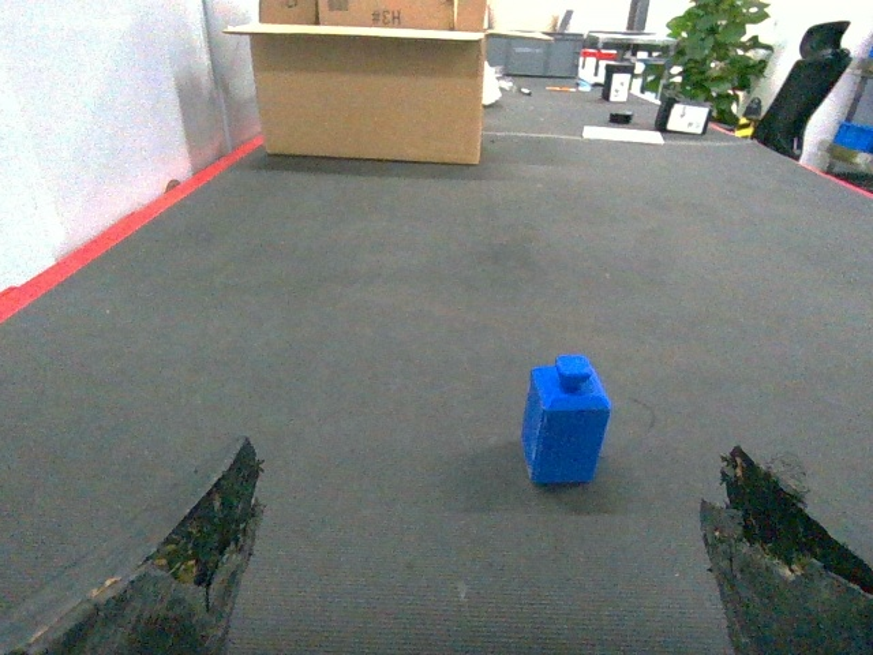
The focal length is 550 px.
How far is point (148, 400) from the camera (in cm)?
46.0
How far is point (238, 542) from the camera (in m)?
0.090
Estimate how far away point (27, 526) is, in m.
0.351
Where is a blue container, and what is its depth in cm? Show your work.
Pixel: (568, 408)
Edges: (526, 413), (606, 426)
Size in pixels = √((606 - 526)² + (426 - 413)²) = 81 px
Actual size ≈ 5.6 cm
Depth = focal length · actual size / size in pixels = 550 · 5.6 / 81 = 38.0 cm
